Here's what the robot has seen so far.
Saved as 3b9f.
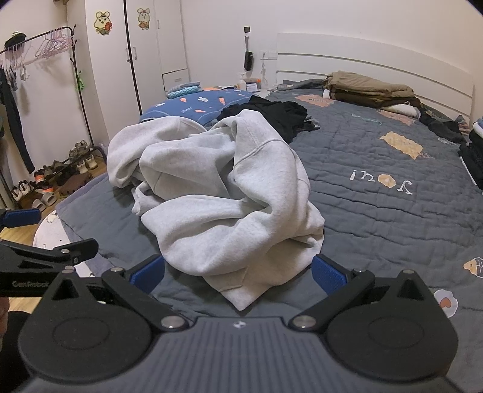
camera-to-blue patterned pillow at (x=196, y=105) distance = 43 inches
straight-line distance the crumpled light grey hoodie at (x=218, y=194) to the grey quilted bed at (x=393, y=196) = 17 inches
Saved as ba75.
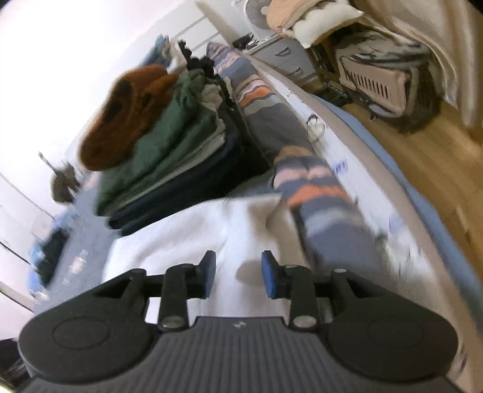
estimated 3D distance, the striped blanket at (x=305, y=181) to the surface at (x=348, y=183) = 2 inches
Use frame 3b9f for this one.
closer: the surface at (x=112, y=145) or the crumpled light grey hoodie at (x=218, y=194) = the crumpled light grey hoodie at (x=218, y=194)
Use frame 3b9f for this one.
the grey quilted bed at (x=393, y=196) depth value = 19 inches
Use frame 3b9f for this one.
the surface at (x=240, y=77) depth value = 74 inches
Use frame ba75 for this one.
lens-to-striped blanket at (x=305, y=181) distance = 10 inches
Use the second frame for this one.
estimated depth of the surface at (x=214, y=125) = 10 inches
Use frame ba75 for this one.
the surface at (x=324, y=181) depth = 10 inches
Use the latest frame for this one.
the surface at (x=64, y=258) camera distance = 31 inches
